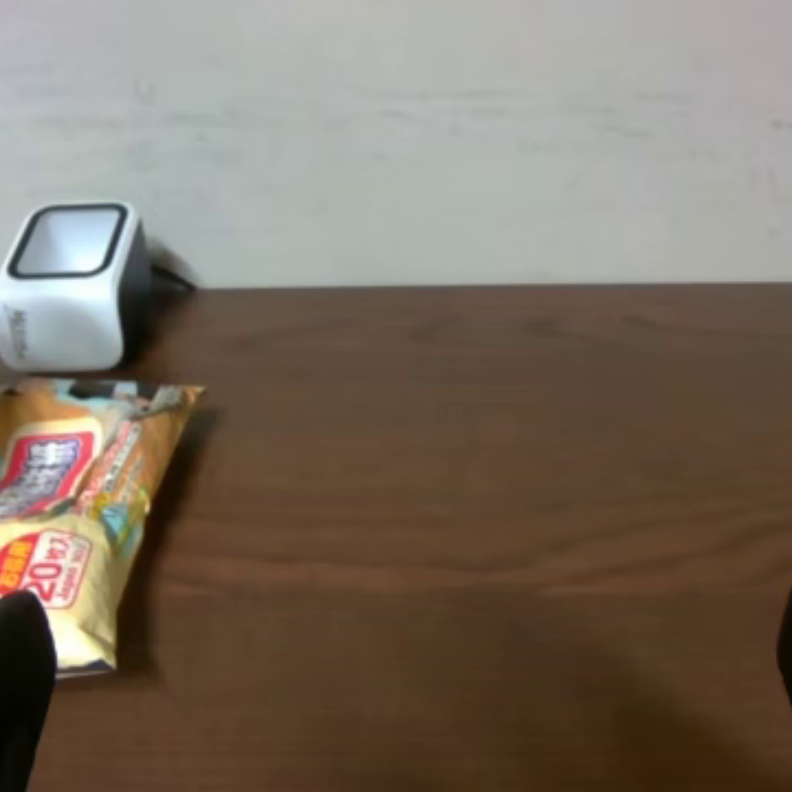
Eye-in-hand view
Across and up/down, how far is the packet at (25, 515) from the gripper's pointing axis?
16.3cm to the left; 10.3cm down.
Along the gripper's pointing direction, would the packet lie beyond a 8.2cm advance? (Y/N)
Y.
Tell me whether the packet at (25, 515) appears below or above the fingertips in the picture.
Above.
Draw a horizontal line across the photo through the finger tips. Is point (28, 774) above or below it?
Below.
